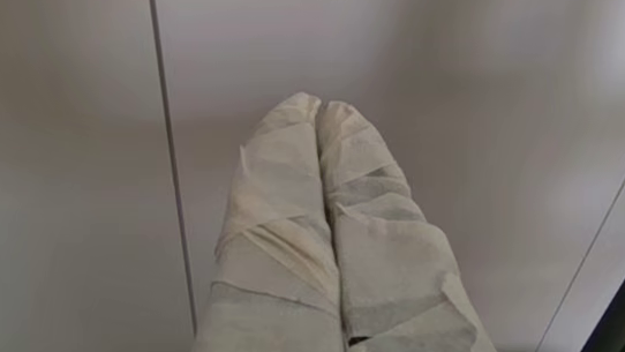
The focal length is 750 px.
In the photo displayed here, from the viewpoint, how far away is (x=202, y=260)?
2.591ft

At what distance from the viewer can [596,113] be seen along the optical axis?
0.725 meters

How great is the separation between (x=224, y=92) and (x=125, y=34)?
0.333 feet

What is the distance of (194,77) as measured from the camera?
62.2 cm

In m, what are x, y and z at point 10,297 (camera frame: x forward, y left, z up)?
(0.823, 0.340, -0.134)

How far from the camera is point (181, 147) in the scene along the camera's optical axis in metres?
0.682

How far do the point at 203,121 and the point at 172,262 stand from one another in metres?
0.215

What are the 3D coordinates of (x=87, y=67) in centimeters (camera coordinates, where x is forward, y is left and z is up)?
(59.9, 18.4, 8.9)

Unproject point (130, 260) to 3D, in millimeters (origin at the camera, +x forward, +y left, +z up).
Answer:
(801, 197, -89)

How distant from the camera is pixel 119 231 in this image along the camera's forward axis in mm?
760

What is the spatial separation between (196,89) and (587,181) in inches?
16.58

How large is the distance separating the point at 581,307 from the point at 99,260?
0.614m

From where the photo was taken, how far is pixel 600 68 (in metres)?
0.680

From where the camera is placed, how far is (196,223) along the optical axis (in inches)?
30.22

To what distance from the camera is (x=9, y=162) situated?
66.6 cm

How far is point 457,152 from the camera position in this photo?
2.425 feet
